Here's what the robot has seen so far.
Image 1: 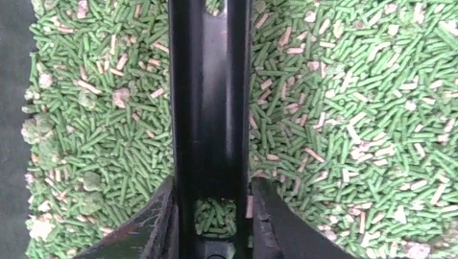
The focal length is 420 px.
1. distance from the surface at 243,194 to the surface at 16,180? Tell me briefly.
Straight line: 3.8 in.
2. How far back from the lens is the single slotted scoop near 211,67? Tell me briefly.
4.5 in from the camera.
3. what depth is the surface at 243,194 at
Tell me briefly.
Somewhere near 4.8 in.
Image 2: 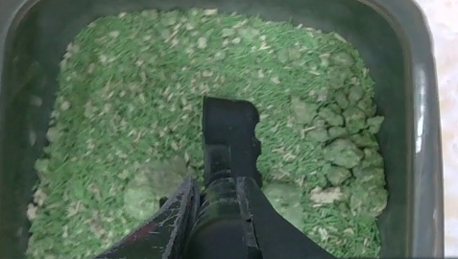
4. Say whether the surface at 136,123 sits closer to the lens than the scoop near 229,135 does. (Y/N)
N
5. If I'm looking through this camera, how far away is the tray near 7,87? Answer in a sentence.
Its depth is about 8.2 in.
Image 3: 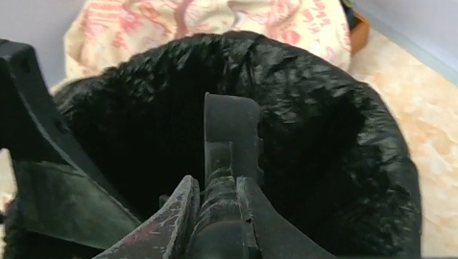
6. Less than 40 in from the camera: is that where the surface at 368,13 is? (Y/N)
Y
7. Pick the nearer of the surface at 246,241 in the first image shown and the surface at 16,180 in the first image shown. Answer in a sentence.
It looks like the surface at 246,241 in the first image shown is nearer.
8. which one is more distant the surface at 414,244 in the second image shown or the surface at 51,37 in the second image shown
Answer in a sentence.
It would be the surface at 51,37 in the second image shown.
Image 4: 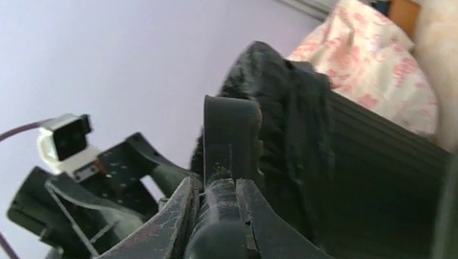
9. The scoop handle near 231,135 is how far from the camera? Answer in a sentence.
The scoop handle near 231,135 sits about 7.3 in away.
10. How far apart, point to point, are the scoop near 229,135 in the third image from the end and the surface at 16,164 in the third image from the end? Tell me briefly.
About 5.7 in, straight-line.
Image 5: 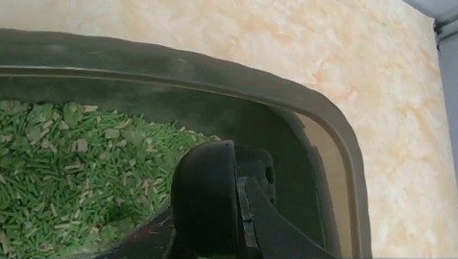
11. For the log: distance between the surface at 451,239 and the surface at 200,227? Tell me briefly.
Around 17.3 in, point to point.
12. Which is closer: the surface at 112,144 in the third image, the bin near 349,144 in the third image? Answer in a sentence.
The bin near 349,144 in the third image is closest.
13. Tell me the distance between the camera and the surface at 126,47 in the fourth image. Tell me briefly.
Approximately 36.0 in.
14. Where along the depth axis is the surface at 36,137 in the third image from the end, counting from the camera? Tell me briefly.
Close to 7.5 in.
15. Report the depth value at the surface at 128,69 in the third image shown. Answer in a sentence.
The camera is 11.7 in from the surface at 128,69 in the third image shown.
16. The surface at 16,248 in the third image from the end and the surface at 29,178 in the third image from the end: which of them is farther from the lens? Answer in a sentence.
That's the surface at 16,248 in the third image from the end.
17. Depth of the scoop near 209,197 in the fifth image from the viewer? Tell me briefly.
Around 3.7 in.
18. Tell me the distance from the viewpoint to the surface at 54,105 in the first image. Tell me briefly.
6.2 in, roughly.
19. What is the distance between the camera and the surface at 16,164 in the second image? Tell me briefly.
Estimated at 9.9 in.
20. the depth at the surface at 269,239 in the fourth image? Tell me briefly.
Roughly 3.5 in from the viewpoint.
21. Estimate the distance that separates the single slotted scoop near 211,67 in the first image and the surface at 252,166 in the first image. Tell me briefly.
~1.7 in
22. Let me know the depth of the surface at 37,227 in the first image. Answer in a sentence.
That's 6.6 in.
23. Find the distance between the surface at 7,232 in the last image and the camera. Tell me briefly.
Approximately 7.7 in.
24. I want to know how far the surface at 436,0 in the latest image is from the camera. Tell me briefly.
Depth: 22.4 in.
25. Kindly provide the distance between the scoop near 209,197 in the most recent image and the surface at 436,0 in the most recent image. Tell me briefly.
23.3 in
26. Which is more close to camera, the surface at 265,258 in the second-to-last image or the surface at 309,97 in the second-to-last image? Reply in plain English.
The surface at 265,258 in the second-to-last image, by the look of it.
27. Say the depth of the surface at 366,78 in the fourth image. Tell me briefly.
Estimated at 24.8 in.
